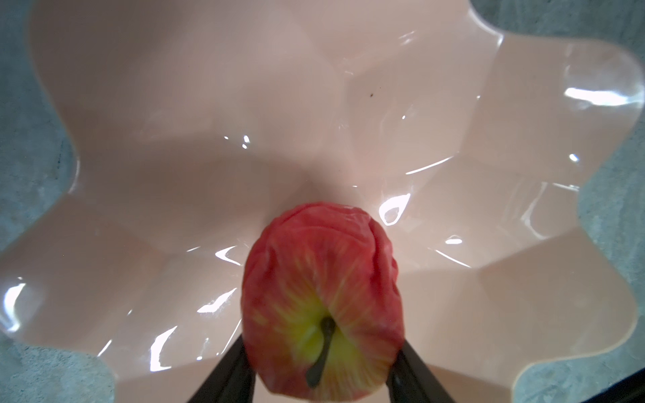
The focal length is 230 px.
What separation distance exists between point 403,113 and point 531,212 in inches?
2.97

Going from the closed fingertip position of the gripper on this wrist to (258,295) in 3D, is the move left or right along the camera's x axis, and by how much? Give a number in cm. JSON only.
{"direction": "left", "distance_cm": 1.8}

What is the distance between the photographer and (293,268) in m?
0.071

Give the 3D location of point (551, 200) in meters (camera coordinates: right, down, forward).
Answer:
(0.105, -0.003, 0.102)

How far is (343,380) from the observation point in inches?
2.81

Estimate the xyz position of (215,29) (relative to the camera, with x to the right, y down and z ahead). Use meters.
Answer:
(-0.033, -0.053, 0.072)

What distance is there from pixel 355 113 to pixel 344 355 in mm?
94

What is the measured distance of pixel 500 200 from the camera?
4.45 inches

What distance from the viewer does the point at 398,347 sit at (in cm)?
7.3

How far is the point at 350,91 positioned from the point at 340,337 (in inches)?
3.64

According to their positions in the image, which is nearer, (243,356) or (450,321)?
(243,356)

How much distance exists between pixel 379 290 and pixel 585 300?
0.352 feet

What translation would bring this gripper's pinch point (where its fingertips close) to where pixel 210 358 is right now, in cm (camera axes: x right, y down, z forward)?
(-6.4, 3.5, 4.2)

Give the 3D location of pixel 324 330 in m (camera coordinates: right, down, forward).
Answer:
(0.002, 0.038, 0.073)

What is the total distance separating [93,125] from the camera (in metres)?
0.087

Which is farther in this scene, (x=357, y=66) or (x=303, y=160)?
(x=303, y=160)

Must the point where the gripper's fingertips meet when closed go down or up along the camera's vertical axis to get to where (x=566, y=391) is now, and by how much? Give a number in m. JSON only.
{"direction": "down", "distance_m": 0.103}

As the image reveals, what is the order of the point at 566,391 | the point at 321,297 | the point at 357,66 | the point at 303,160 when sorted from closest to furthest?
the point at 321,297
the point at 357,66
the point at 303,160
the point at 566,391

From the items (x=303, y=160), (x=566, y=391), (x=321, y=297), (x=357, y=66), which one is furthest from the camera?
(x=566, y=391)

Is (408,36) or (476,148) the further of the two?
(476,148)

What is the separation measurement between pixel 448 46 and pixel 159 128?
0.378ft

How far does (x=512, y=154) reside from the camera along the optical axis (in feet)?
0.334

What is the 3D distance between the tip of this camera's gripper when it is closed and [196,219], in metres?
0.081

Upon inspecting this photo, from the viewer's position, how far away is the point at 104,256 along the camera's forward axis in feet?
0.326

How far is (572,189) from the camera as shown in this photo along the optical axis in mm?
96

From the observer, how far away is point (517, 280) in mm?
118

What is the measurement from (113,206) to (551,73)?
177 mm
